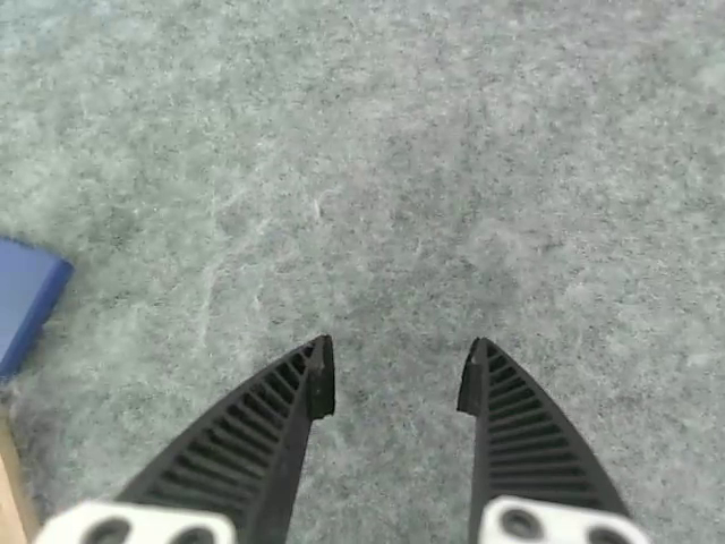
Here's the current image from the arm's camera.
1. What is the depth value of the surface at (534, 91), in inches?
The camera is 8.6 inches from the surface at (534, 91).
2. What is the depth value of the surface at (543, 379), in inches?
The camera is 7.2 inches from the surface at (543, 379).
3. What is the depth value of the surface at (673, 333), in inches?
The camera is 7.4 inches from the surface at (673, 333).
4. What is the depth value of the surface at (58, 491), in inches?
The camera is 6.5 inches from the surface at (58, 491).
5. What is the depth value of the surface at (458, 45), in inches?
The camera is 8.9 inches from the surface at (458, 45).
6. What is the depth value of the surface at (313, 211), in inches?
The camera is 7.8 inches from the surface at (313, 211).
